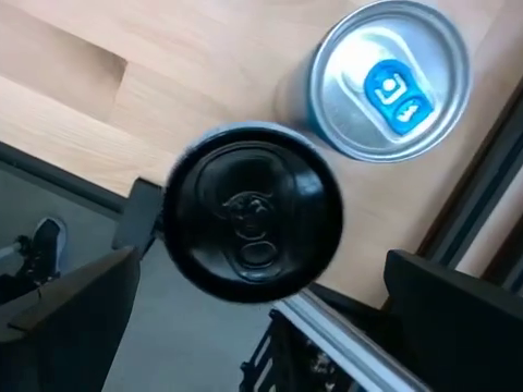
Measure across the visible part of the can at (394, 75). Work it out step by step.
Real span ≈ 5.4 cm
Endpoints: (329, 145), (448, 20)
Apparent span = √((448 − 329)² + (145 − 20)²) = 173 px
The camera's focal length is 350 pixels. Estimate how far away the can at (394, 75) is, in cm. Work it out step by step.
Distance = focal length × real span / apparent span = 350 × 5.4 / 173 = 10.9 cm
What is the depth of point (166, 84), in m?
0.25
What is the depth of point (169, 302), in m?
1.18
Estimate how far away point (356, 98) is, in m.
0.12
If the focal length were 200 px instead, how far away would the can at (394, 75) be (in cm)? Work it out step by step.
Distance = focal length × real span / apparent span = 200 × 5.4 / 173 = 6.2 cm
